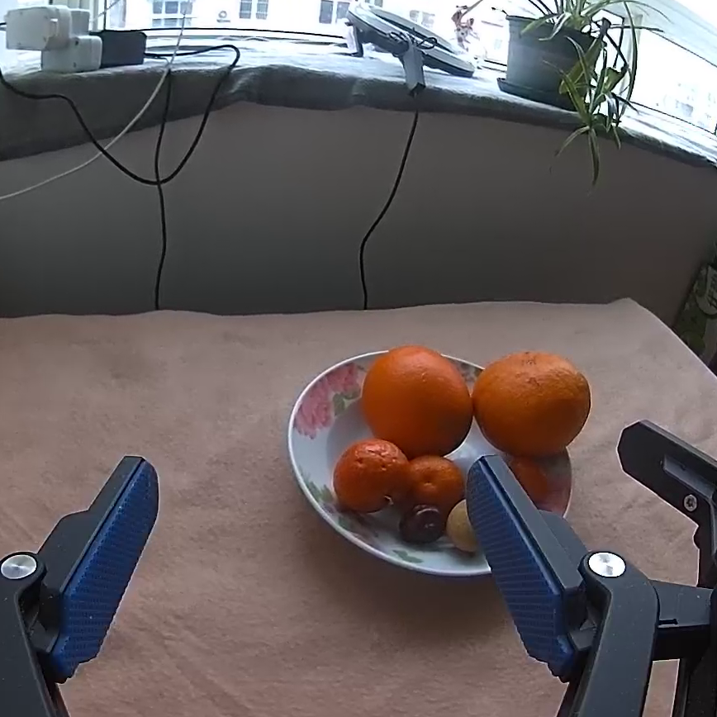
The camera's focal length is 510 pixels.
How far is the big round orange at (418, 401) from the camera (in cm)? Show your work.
Actual size ≈ 7.0 cm
Edges: (369, 370), (467, 433)
Size in the image = √((467 - 369)² + (433 - 370)²) = 117 px
Depth = focal length · actual size / size in the image = 510 · 7.0 / 117 = 30.5 cm
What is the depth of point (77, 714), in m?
0.159
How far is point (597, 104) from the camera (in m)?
0.434
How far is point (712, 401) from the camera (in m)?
0.384
